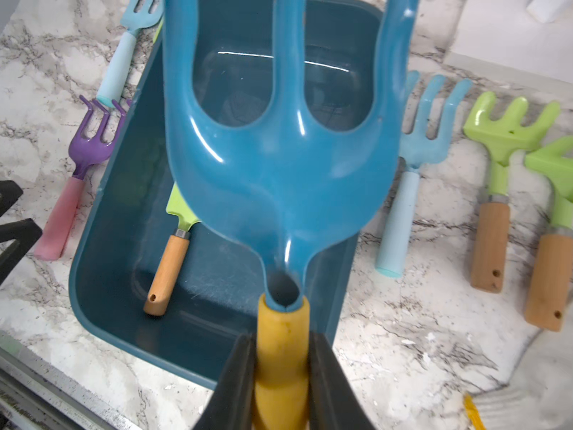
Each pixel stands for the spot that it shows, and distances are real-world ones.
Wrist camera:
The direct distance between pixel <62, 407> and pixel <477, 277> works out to 47.3 centimeters.
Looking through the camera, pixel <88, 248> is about 22.1 centimeters away.
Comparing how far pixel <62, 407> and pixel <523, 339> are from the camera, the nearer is pixel <523, 339>.
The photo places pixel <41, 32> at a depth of 36.7 centimeters.
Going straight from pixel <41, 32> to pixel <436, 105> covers 59.6 centimeters.
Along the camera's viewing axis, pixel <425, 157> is 26.5 centimeters out.
